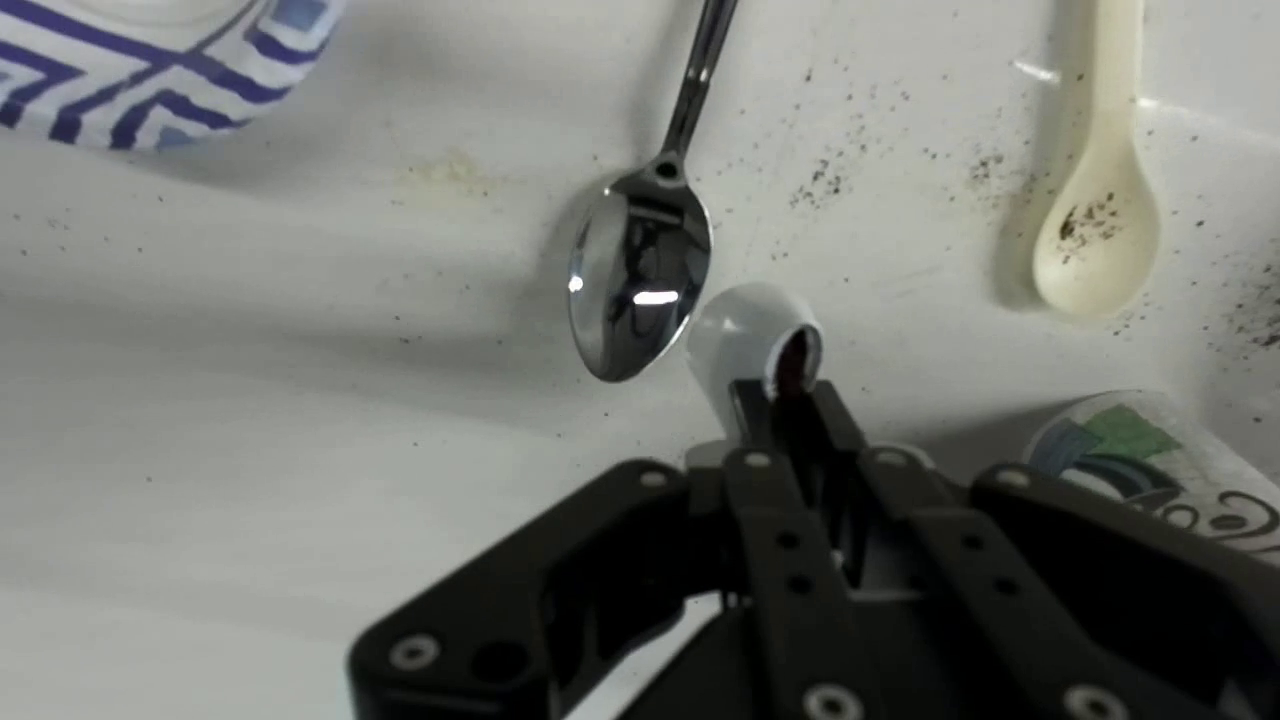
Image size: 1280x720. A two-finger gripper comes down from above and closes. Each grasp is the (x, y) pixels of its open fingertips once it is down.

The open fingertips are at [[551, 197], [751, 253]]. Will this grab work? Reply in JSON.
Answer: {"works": true}

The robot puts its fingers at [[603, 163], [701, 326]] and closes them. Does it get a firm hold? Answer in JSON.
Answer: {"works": true}

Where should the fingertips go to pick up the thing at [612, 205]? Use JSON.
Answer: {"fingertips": [[540, 245], [743, 270]]}

